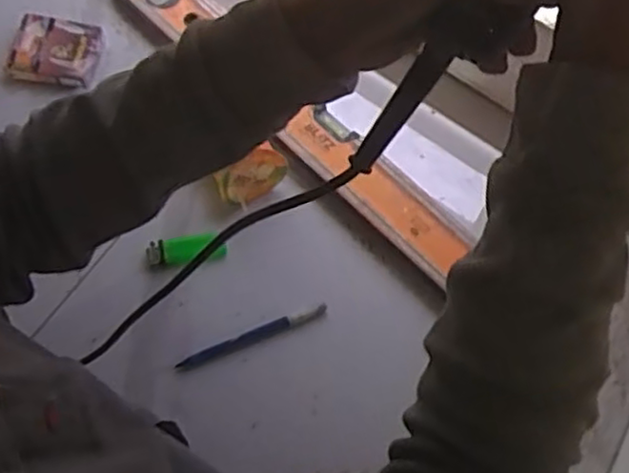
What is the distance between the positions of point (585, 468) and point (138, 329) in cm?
42.4

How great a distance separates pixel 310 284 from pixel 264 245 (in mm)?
58

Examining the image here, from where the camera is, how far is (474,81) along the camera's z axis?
72.1cm

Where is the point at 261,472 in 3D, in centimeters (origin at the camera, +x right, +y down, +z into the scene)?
(-4.6, 20.3, 60.0)

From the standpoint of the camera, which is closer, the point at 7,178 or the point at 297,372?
the point at 7,178

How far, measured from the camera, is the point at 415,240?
2.160ft

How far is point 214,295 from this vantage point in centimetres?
66.2

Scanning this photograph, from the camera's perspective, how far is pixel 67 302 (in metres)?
0.67

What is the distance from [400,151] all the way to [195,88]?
1.260ft

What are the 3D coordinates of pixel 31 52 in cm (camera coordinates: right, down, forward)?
(-29.6, -19.2, 72.8)

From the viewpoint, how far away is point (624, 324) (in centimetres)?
66.3

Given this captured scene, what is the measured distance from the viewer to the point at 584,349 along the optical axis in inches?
11.54

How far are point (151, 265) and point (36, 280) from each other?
106 mm

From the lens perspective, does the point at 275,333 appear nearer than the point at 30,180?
No

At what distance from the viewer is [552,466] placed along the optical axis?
29.8 centimetres

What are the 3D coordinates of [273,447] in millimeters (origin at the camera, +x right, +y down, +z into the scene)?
(-36, 185, 611)

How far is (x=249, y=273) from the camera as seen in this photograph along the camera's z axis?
0.67m

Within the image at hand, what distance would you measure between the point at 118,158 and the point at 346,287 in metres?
0.32

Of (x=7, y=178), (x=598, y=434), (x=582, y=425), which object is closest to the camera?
(x=582, y=425)

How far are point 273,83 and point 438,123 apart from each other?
400 millimetres

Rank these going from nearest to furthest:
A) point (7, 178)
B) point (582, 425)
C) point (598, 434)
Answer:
point (582, 425) < point (7, 178) < point (598, 434)

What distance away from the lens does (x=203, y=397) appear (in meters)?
0.63
